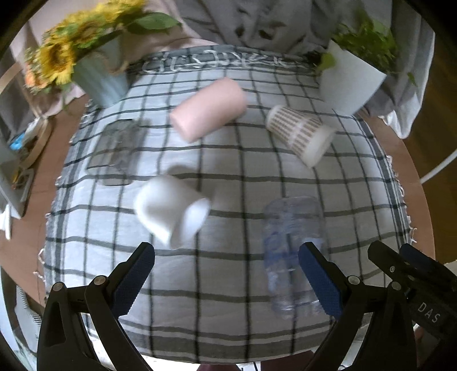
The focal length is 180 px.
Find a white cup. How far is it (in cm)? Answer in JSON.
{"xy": [171, 209], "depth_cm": 15.6}
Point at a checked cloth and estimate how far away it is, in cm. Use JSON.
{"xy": [243, 182], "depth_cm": 24.1}
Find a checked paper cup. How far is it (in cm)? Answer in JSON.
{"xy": [300, 137], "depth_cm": 21.6}
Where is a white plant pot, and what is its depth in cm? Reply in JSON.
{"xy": [351, 83], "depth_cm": 23.2}
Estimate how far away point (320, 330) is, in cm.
15.9
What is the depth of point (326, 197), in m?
0.23
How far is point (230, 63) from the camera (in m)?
0.37
